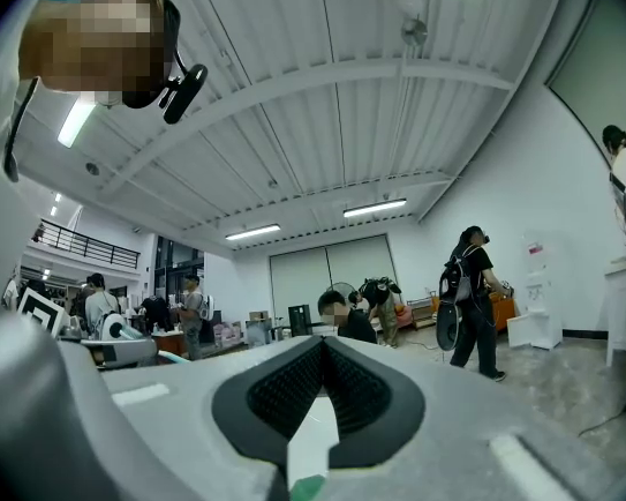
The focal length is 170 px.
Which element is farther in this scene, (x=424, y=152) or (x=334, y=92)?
(x=424, y=152)

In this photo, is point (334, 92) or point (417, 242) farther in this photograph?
point (417, 242)

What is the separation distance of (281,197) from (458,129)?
2.981 meters

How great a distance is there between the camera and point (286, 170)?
2.357m

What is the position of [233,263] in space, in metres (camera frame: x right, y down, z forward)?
(-2.232, 0.369, 4.688)

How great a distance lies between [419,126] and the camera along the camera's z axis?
5.589 ft

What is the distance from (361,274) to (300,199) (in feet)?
7.708

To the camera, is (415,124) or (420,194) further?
(420,194)

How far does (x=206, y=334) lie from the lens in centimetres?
390.3

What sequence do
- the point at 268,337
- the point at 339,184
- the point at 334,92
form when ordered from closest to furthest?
the point at 334,92
the point at 339,184
the point at 268,337

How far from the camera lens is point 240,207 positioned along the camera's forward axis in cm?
306.2

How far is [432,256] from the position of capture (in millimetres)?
3837

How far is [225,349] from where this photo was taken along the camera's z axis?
3.556m

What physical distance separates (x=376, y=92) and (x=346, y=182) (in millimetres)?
1528

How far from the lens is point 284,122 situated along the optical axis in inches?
63.95

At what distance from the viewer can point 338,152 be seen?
213.9 centimetres

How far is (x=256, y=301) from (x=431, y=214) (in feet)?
16.232

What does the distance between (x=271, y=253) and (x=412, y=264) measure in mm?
3653

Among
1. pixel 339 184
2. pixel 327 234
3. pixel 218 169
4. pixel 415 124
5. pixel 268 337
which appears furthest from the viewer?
pixel 327 234

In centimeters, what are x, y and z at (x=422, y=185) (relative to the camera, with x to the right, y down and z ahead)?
(194.9, -118.1, 267.5)

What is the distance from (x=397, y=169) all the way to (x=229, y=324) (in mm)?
5107

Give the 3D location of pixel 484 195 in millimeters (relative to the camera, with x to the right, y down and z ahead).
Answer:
(2674, -874, 1942)

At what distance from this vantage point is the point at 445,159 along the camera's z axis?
228.4 centimetres
